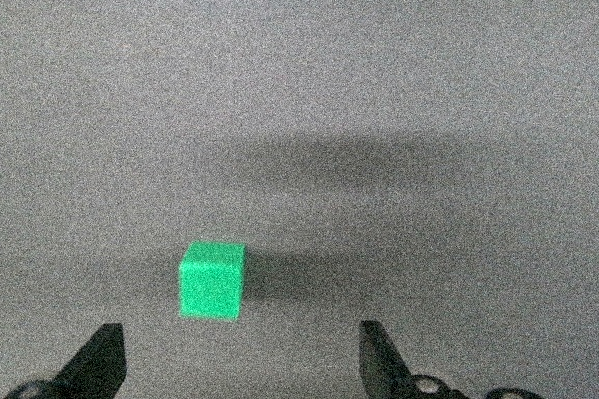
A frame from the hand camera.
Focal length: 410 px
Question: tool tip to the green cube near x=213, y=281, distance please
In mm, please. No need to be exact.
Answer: 72 millimetres

